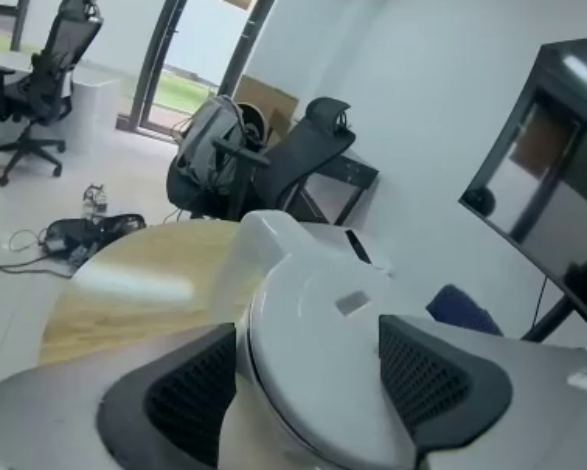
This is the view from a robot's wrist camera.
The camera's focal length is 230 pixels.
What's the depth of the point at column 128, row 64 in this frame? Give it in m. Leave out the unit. 1.638
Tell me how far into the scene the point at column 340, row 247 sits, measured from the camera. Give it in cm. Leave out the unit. 115.2
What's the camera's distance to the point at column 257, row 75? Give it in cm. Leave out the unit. 191.1
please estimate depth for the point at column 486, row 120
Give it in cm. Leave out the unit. 79.8
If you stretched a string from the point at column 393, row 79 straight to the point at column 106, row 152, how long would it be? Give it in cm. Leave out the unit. 233.2
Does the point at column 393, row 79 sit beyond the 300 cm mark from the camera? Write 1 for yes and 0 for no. 0
